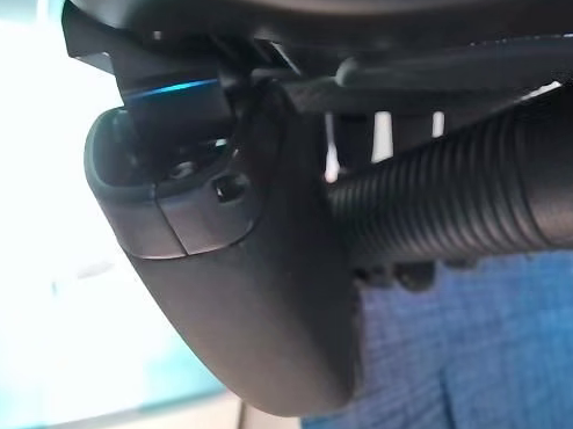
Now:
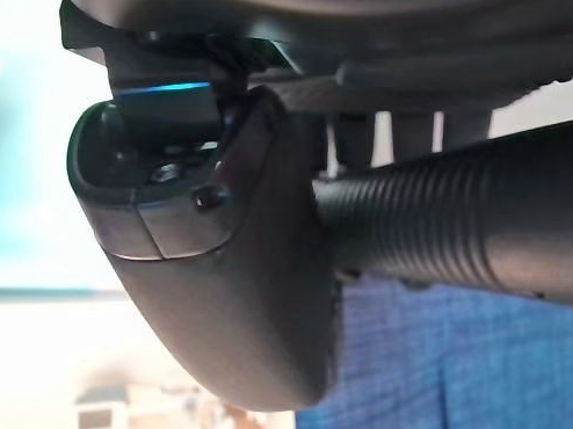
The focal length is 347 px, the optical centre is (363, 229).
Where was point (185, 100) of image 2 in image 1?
on the gripper
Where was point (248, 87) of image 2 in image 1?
on the gripper
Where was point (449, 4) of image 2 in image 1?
on the gripper
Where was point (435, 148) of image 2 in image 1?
hidden
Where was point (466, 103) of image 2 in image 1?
on the gripper
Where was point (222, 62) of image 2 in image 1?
on the gripper
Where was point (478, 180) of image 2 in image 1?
on the gripper
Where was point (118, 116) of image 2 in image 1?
on the gripper
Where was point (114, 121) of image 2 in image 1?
on the gripper
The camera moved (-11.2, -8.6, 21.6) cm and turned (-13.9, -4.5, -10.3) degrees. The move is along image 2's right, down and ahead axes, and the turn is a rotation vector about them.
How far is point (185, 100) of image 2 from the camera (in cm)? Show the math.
Match in image 1: it moves with the camera, so can't triangulate
Depth: about 5.4 cm
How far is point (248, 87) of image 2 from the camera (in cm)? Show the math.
Match in image 1: it moves with the camera, so can't triangulate
Depth: about 6.5 cm
